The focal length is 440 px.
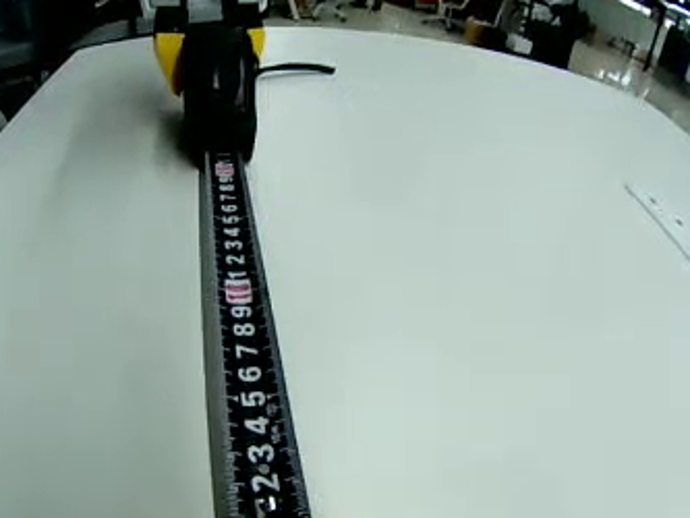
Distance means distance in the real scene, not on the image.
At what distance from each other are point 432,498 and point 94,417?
4.96 inches

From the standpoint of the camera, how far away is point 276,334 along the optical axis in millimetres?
175

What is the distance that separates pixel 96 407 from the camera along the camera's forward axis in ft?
0.449

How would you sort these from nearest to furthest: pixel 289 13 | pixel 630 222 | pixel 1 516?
pixel 1 516 → pixel 630 222 → pixel 289 13

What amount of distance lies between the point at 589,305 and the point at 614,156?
30.2 cm

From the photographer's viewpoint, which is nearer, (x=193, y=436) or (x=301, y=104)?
(x=193, y=436)

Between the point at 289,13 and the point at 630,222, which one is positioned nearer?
the point at 630,222

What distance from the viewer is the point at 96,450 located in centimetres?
12.4

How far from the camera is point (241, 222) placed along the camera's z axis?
0.679 feet

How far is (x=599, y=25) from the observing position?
4.293m

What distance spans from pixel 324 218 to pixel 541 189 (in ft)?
0.601

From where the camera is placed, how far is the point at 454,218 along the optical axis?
260mm

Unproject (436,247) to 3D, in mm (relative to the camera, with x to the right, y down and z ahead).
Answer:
(50, -7, 235)

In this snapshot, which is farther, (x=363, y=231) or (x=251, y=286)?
(x=363, y=231)

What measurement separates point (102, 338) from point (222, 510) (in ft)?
0.296

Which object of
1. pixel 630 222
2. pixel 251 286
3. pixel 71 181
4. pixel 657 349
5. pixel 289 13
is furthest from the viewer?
pixel 289 13

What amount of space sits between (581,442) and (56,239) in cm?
27.8

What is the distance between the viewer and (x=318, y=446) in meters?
0.142

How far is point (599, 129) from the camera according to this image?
49.1 cm

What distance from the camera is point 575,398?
0.570 ft

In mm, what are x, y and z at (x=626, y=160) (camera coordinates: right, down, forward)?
(333, -126, 431)

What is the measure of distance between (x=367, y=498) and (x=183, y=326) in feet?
0.332

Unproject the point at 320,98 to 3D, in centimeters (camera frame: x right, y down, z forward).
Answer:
(-1.9, -14.6, 37.8)
